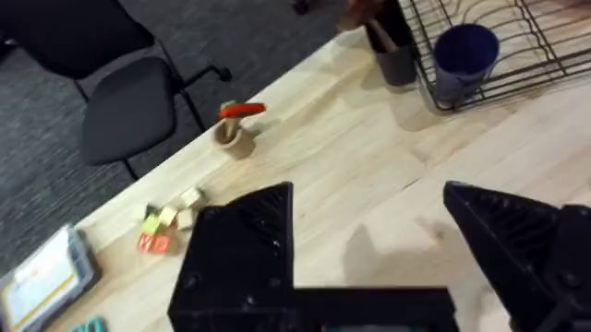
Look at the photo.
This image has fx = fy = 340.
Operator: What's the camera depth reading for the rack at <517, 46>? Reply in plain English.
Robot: 53 centimetres.
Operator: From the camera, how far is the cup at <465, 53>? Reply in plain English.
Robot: 48 centimetres or so.
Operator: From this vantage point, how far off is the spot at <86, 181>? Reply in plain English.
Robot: That's 193 centimetres.
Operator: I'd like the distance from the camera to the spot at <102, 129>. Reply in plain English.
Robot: It's roughly 138 centimetres from the lens.
